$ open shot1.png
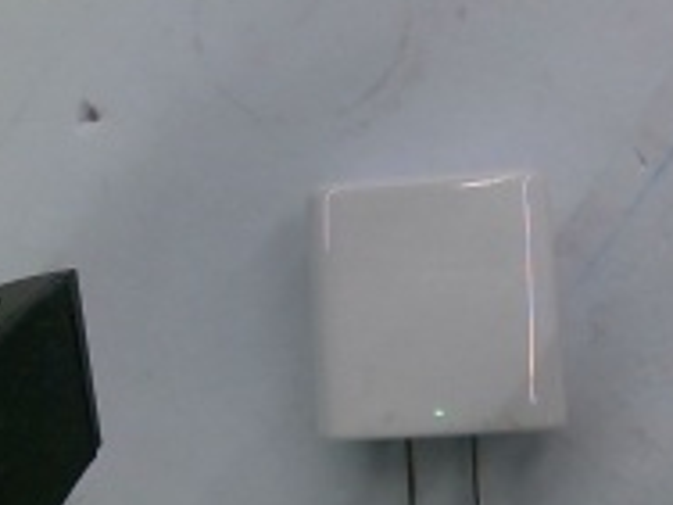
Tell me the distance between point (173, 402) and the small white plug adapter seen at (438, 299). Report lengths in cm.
6.9 cm
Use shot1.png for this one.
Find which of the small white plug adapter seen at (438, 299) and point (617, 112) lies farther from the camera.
point (617, 112)
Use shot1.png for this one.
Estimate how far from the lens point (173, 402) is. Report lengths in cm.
17.6 cm
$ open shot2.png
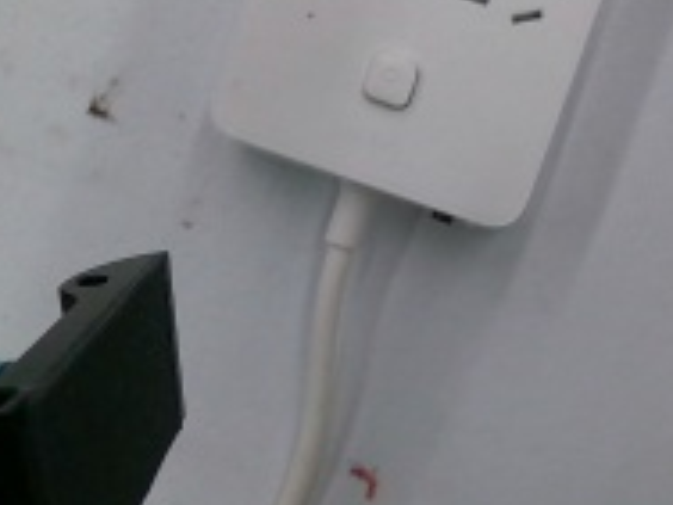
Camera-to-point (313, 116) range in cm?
20.2 cm
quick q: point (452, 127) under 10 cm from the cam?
no
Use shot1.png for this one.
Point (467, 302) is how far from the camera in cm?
14.1 cm
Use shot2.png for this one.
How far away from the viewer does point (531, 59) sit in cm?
19.6 cm
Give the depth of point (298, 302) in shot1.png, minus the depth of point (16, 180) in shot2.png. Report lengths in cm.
-6.9 cm
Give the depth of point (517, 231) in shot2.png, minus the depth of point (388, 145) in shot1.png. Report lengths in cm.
4.9 cm
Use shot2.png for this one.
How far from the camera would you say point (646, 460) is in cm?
22.3 cm
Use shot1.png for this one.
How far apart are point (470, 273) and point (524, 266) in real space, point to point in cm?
1.0 cm
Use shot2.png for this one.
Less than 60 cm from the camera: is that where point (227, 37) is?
yes
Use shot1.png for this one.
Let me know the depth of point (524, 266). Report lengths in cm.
14.1 cm
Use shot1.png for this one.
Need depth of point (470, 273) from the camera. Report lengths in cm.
14.2 cm
